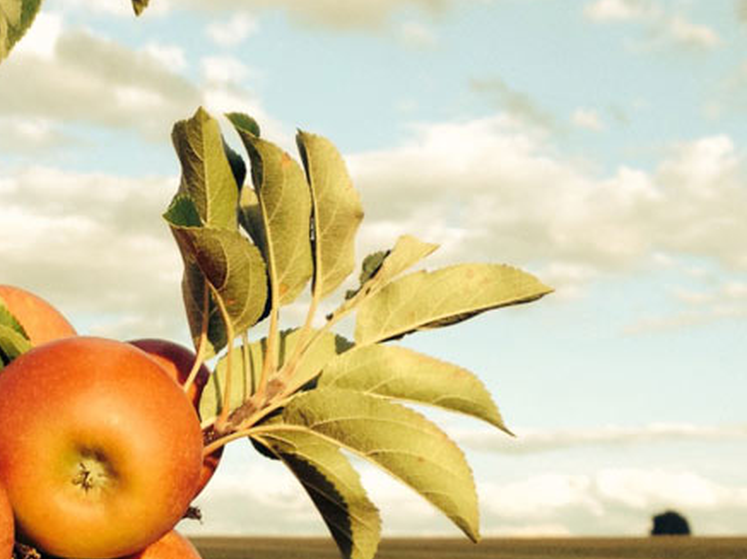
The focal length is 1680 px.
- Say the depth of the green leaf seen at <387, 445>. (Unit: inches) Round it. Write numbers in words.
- Twenty-three inches.
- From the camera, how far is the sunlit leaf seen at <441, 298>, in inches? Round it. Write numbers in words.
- Twenty-three inches.
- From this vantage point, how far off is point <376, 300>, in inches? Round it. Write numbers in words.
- Twenty-four inches.
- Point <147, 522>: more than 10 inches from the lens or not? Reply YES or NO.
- YES.
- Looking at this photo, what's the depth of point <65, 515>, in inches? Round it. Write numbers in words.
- Twenty-one inches.
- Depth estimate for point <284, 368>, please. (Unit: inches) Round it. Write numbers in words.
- Twenty-three inches.
